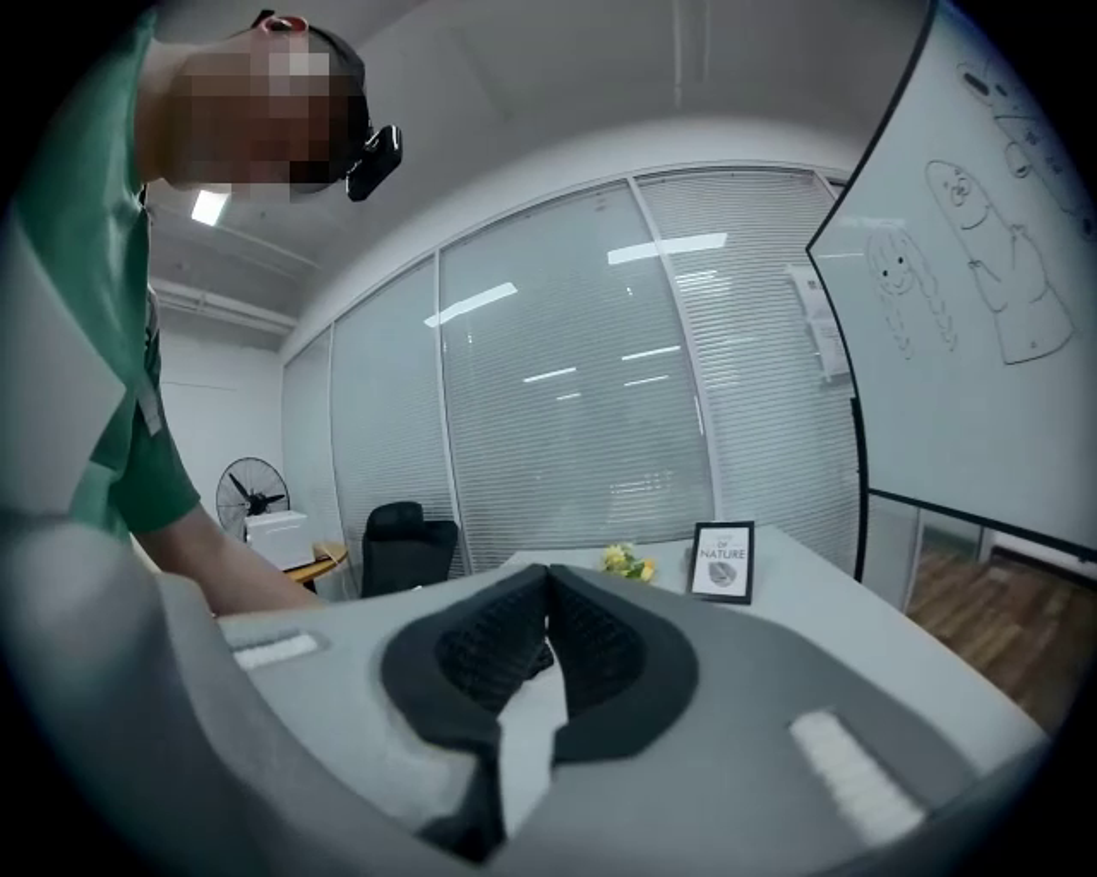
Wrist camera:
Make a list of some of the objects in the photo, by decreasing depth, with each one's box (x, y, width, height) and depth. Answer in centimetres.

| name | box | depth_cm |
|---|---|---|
| black office chair | [360, 502, 99, 96] | 104.8 |
| yellow flower | [603, 545, 23, 25] | 67.7 |

